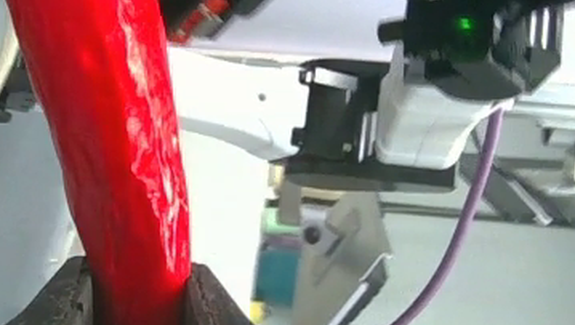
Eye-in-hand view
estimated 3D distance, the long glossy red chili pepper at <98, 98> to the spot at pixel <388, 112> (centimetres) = 37.0
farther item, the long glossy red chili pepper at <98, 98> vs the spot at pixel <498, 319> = spot at pixel <498, 319>
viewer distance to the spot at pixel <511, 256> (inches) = 137.9
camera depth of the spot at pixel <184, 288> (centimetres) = 12.0
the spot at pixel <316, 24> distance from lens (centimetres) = 72.5
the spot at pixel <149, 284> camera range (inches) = 4.9
